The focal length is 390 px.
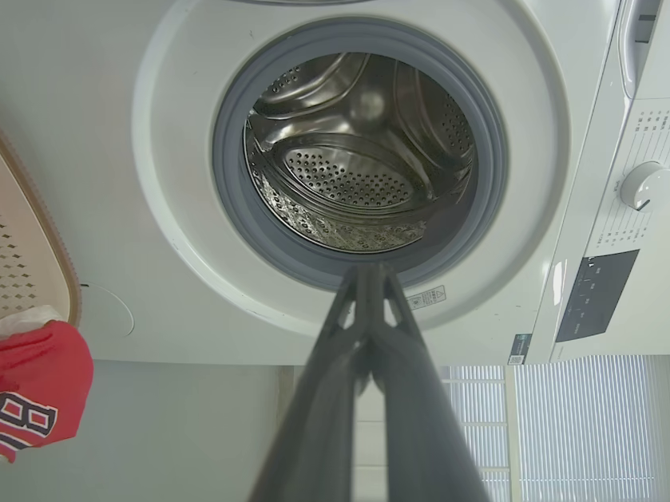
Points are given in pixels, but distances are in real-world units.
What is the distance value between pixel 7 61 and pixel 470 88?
479mm

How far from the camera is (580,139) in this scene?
39.2cm

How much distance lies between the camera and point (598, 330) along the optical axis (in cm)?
55.3

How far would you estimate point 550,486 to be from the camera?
5.763 ft

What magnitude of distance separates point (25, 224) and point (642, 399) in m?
2.39

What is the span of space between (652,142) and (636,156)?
21mm

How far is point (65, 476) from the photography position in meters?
0.67

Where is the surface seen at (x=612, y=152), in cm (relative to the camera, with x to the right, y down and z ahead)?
(30.6, -11.1, 39.8)

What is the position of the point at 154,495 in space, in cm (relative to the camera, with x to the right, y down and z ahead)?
(-39.9, 54.2, 90.4)

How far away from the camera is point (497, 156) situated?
1.404ft

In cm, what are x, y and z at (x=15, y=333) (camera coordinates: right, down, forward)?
(-31.9, 8.3, 42.2)

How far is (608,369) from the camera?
70.02 inches

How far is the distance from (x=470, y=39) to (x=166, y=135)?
0.34 metres

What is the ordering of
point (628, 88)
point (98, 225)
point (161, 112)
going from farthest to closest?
point (98, 225) → point (161, 112) → point (628, 88)

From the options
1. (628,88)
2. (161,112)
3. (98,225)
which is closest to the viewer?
(628,88)

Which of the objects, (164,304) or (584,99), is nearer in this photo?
(584,99)

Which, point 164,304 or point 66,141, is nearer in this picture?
point 66,141

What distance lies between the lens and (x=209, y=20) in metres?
0.40

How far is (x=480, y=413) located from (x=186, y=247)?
1817 mm

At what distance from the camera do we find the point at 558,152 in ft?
1.34

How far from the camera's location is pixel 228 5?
15.21 inches

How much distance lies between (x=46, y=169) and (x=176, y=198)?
14.6 cm
